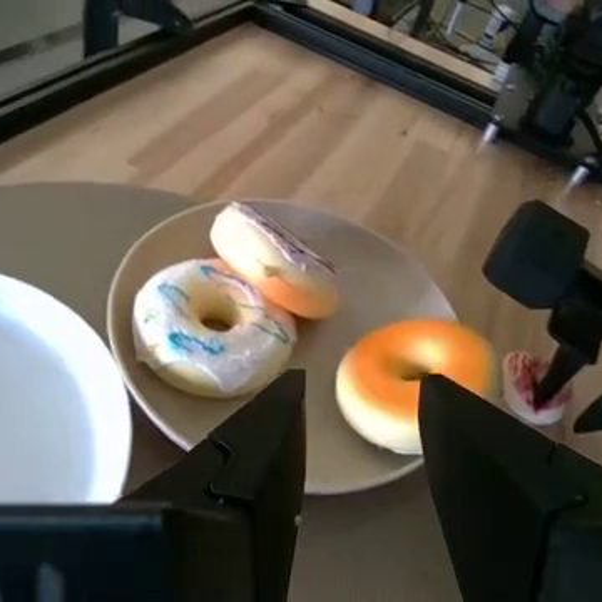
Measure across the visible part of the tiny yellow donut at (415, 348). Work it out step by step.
Real size: about 8.0 cm
Opposite edges: (351, 427), (472, 331)
Size in the image = sqrt((472 - 351)^2 + (427 - 331)^2) = 154 px
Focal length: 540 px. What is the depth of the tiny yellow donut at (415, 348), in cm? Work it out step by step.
Depth = focal length * real size / size in the image = 540 * 8.0 / 154 = 28.1 cm
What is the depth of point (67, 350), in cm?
26.2
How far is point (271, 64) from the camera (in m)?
0.590
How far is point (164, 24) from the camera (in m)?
0.526
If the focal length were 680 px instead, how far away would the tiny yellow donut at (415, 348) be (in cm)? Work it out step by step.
Depth = focal length * real size / size in the image = 680 * 8.0 / 154 = 35.3 cm
